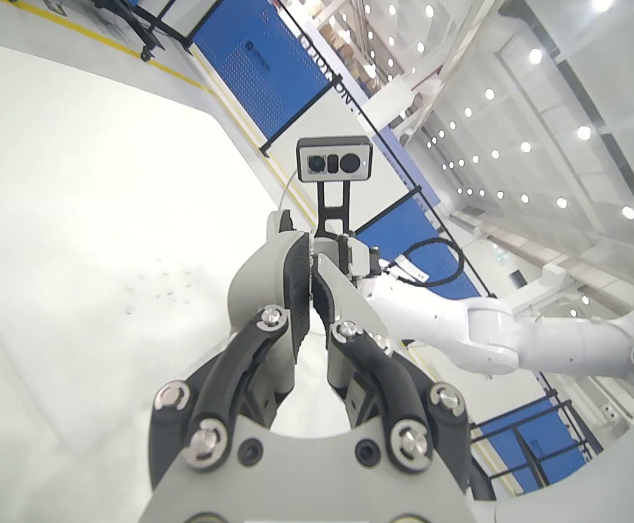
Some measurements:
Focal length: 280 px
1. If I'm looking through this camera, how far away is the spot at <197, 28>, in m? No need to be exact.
3.01 m
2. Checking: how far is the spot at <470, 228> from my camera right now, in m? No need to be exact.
5.99 m
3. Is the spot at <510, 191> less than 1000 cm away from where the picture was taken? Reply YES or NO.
YES
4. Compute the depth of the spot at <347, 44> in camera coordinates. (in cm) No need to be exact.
534 cm
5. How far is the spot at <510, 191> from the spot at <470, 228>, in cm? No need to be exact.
114 cm
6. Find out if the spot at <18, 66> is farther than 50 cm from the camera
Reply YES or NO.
NO
